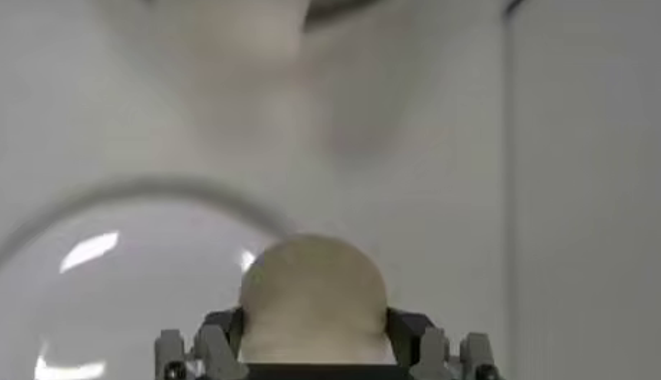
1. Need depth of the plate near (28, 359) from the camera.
35.7cm
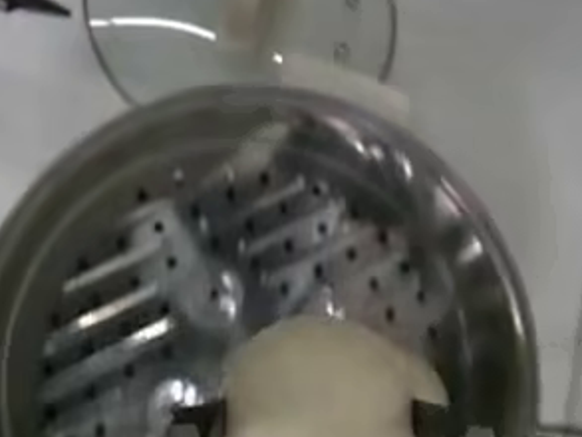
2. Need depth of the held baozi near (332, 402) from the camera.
22.1cm
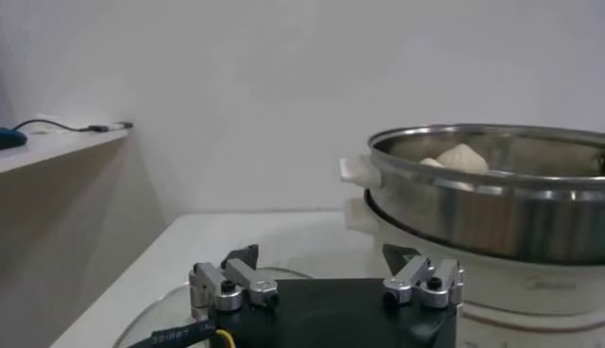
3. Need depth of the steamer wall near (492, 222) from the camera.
25.4cm
